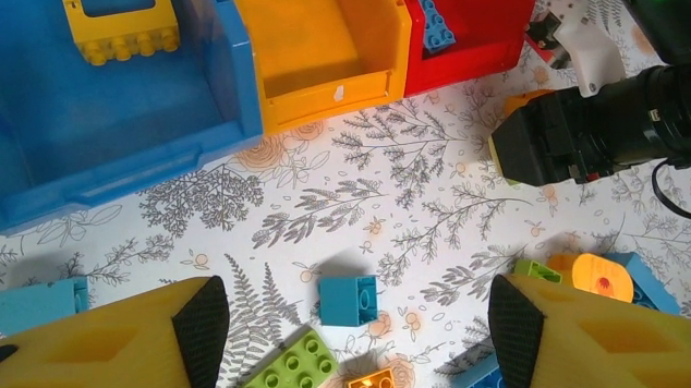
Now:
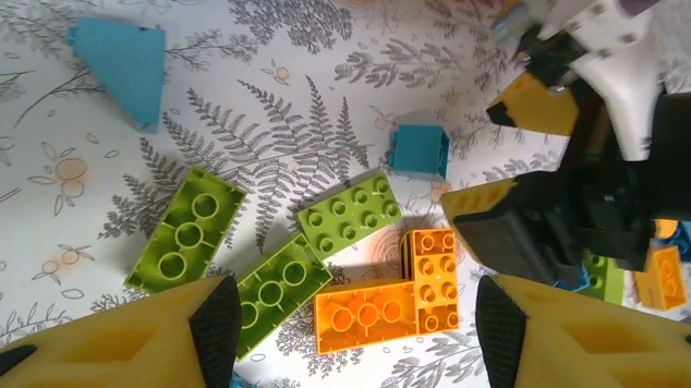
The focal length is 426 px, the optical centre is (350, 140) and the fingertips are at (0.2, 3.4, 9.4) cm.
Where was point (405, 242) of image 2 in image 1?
out of view
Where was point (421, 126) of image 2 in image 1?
[339, 279]
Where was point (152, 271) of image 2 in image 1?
out of view
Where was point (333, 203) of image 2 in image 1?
[266, 376]
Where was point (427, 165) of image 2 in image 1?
[348, 319]
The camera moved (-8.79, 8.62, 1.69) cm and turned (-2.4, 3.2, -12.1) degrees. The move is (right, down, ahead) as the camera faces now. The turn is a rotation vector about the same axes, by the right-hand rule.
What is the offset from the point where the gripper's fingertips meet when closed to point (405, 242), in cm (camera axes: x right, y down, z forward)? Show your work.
Match in image 1: out of view, so can't triangulate
Estimated depth ≈ 27.3 cm
Right of the camera = (x − centre x) × depth / focal length = (405 − 350) × 27.3 / 426 = 3.5 cm
Down from the camera = (y − centre y) × depth / focal length = (242 − 140) × 27.3 / 426 = 6.5 cm
From the fingertips = (right, down, depth) − fingertips = (3.5, 6.5, 27.3) − (0.2, 3.4, 9.4) = (3.3, 3.1, 17.9) cm
Between the fingers? no
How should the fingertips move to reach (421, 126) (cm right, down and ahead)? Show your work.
Match in image 1: (339, 279)
Lens distortion: small
Corrected for the turn = (339, 279) rotated by (2.4, -3.2, 12.1) degrees = (289, 252)
Disparity in x = 289 − 421 = -132 px
Pixels from centre = 289 − 350 = -61 px
Depth = (focal length × move right − pixels from centre × move ahead) / disparity = (426 × (-8.79) − (-61) × 1.69) / (-132) = (-3744.54 − (-103.09)) / (-132) = -3641.45 / (-132) = 27.6 cm
Right of the camera = (x − centre x) × depth / focal length = (421 − 350) × 27.6 / 426 = 4.6 cm
Down from the camera = (y − centre y) × depth / focal length = (126 − 140) × 27.6 / 426 = -0.9 cm
From the fingertips = (right, down, depth) − fingertips = (4.6, -0.9, 27.6) − (0.2, 3.4, 9.4) = (4.4, -4.3, 18.2) cm
Between the fingers? no
